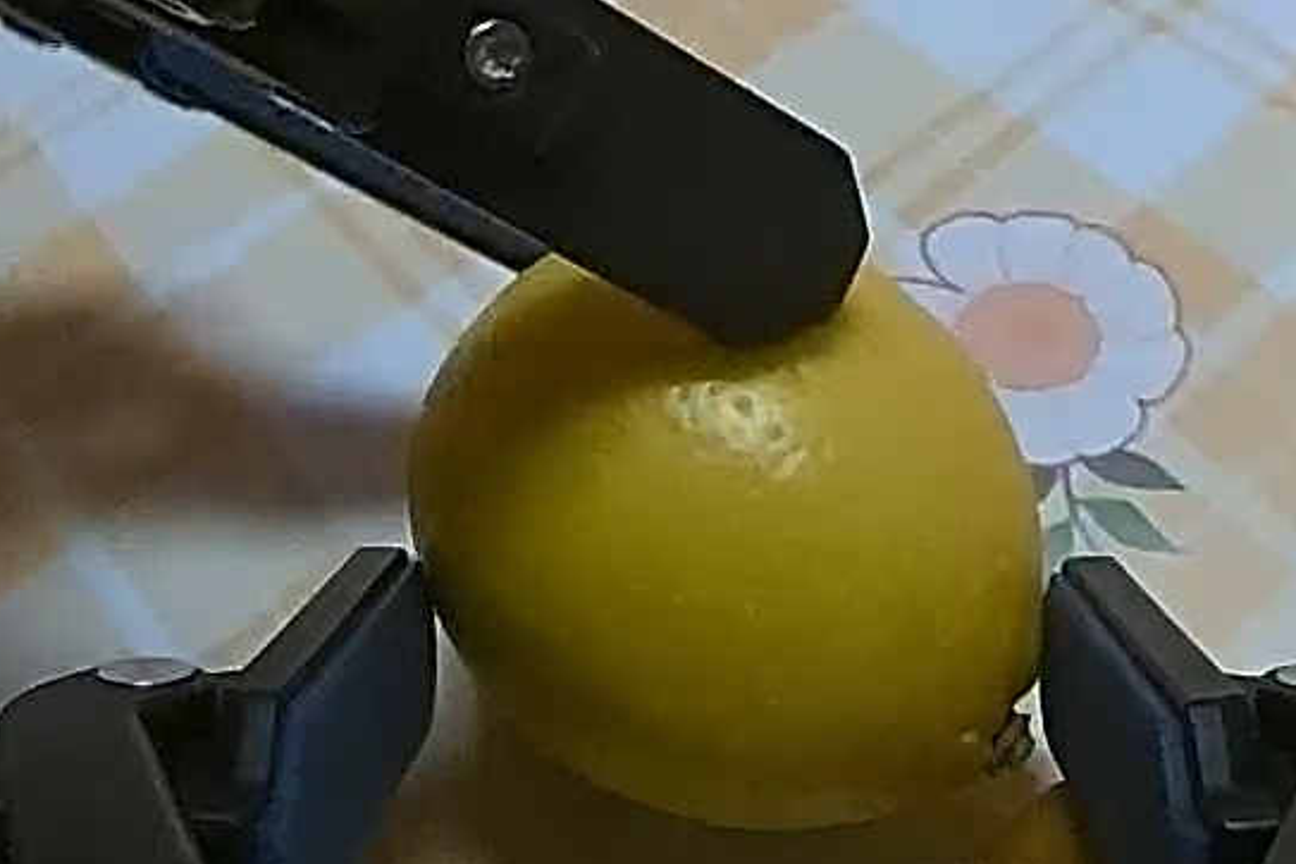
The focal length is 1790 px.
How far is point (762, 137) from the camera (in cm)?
13.9
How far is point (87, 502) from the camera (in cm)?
21.3
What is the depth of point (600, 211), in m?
0.133
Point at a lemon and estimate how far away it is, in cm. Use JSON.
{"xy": [733, 581], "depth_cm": 12.9}
